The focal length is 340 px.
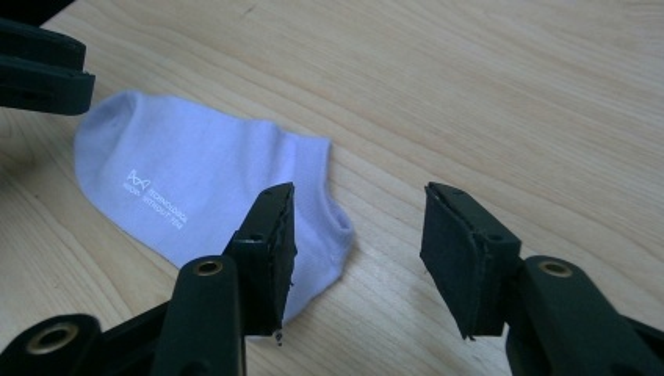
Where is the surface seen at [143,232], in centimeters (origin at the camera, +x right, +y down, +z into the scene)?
(-9.3, 2.2, 16.8)

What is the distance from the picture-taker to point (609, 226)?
0.133 m

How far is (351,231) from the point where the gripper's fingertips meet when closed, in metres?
0.029

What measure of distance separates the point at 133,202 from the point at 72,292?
50 mm

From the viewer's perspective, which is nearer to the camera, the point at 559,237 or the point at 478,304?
the point at 478,304

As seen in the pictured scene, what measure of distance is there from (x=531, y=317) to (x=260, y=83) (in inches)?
7.35

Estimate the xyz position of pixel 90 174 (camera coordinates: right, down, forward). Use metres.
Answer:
(-0.137, -0.007, 0.191)

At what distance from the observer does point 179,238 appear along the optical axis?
0.531 ft

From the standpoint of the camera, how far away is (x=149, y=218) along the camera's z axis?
0.170 m

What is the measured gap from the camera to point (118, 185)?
0.588 ft

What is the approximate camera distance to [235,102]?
203 millimetres

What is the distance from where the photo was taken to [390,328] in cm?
13.0

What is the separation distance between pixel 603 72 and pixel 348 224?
5.82 inches

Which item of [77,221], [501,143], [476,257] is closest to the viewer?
[476,257]

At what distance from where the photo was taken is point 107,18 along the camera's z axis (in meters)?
0.275

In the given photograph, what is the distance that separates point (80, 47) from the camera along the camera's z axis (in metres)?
0.195

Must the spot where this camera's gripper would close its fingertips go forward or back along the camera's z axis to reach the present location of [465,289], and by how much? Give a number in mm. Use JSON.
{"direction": "back", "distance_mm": 35}

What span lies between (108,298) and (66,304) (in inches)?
0.86

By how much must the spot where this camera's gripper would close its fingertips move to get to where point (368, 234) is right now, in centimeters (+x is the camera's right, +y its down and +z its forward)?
(0.8, 1.4, 3.7)

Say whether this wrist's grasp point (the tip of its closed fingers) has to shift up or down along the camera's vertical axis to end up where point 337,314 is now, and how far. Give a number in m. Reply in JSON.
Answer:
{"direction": "down", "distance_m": 0.044}

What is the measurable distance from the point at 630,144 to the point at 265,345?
177 millimetres

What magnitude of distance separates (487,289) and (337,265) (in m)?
0.074

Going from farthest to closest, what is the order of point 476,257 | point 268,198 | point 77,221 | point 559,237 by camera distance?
point 77,221 > point 559,237 > point 268,198 > point 476,257

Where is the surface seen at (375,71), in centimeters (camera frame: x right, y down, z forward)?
(2.5, -6.6, 19.4)

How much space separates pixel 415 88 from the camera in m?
0.183

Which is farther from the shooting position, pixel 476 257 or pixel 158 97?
pixel 158 97

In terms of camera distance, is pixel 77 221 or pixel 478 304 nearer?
pixel 478 304
